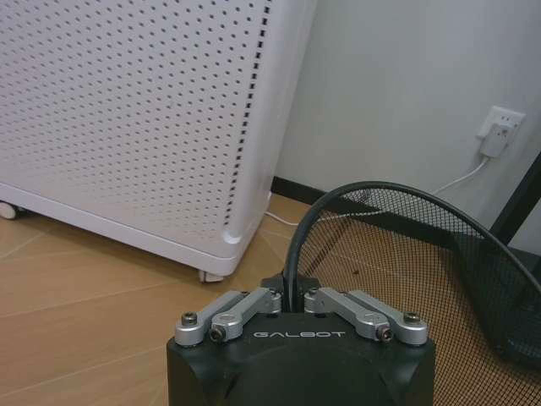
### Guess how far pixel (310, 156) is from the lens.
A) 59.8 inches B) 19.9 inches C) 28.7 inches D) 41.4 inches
D

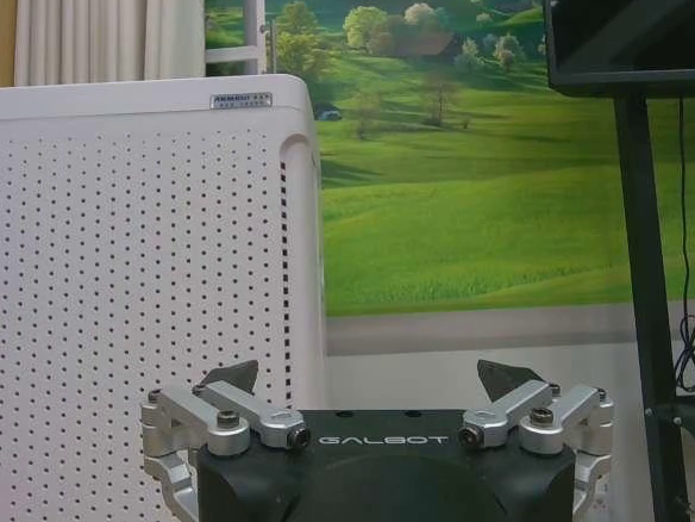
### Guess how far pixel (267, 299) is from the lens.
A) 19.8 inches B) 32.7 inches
A

